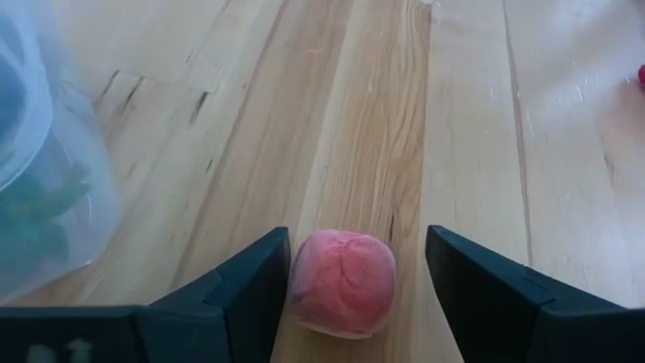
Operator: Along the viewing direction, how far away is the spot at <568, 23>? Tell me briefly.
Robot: 7.6 in.
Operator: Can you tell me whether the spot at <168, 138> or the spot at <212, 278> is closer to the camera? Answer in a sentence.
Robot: The spot at <212, 278> is the nearer one.
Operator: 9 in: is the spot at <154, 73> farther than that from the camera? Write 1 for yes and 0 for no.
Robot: 0
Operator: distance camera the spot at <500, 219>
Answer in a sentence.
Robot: That's 5.0 in.
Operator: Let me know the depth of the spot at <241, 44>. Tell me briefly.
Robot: Estimated at 5.8 in.
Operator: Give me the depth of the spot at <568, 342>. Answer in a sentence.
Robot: The spot at <568, 342> sits about 2.0 in away.
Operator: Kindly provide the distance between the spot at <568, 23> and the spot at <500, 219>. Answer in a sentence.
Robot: My estimate is 5.9 in.
